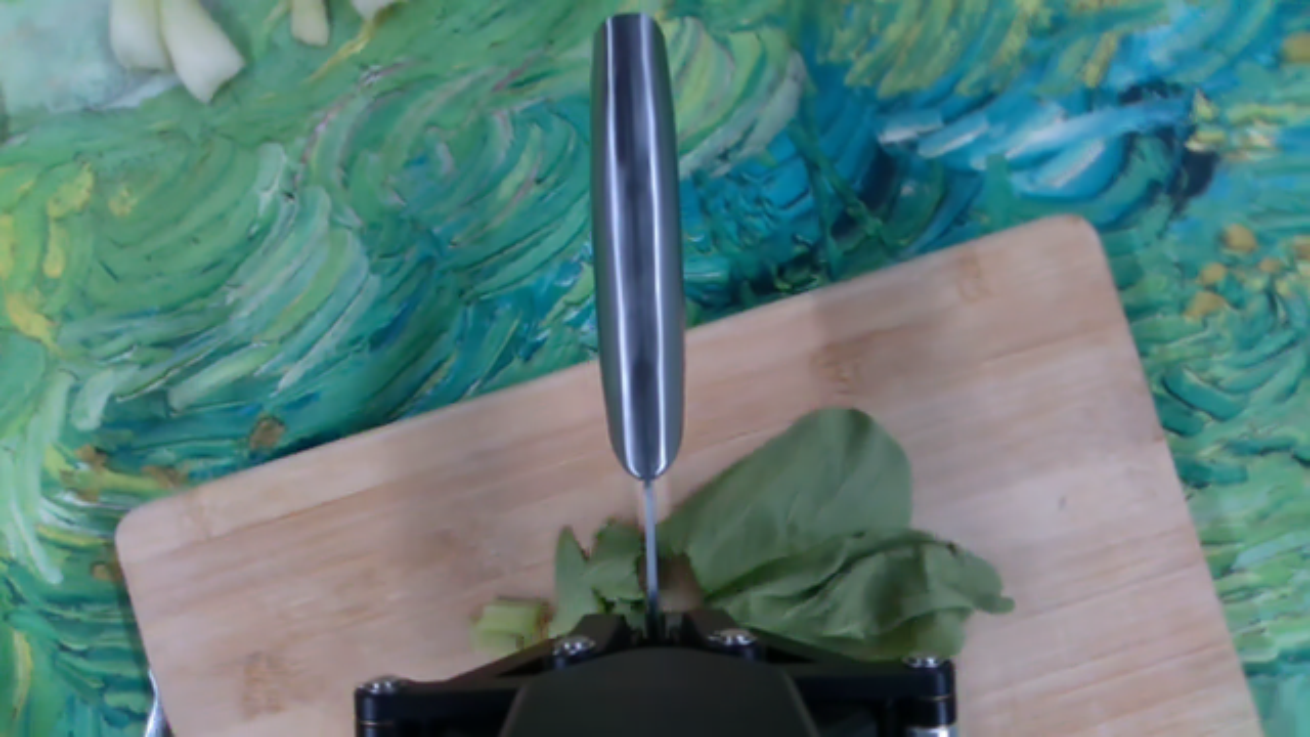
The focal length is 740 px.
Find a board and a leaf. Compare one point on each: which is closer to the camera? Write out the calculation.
Board: at (316, 570), depth ≈ 23.0 cm
Leaf: at (815, 490), depth ≈ 20.1 cm
Comparison: 20.1 < 23.0
Closer to the camera: leaf
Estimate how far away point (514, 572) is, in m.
0.222
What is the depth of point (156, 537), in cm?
23.9
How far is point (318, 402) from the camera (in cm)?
25.0
